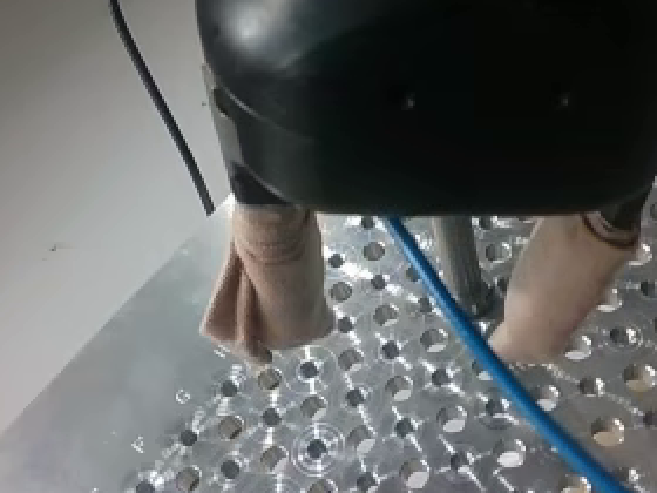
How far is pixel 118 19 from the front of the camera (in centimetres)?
33.2

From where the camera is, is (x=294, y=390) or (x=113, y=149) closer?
(x=294, y=390)

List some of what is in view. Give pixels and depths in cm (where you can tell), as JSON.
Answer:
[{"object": "thin post", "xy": [458, 259], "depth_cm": 21.4}, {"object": "cable", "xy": [531, 407]}]

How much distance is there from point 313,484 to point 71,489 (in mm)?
81

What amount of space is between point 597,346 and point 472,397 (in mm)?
41

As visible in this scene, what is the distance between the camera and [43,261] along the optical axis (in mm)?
1299

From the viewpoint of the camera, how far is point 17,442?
25.0cm

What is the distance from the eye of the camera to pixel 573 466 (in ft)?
0.634

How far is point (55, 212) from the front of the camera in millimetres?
1367

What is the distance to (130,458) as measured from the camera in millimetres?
235

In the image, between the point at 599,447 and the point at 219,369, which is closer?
the point at 599,447

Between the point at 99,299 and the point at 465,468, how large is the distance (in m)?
1.090

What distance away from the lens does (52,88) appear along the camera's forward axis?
1.615 metres

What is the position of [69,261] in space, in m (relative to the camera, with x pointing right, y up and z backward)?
(-0.450, -0.028, -1.282)

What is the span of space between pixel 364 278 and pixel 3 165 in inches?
55.85

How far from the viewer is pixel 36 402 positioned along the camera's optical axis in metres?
0.259

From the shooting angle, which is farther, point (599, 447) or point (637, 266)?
point (637, 266)

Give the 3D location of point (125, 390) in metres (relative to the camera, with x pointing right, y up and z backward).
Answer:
(-0.070, -0.050, -0.252)
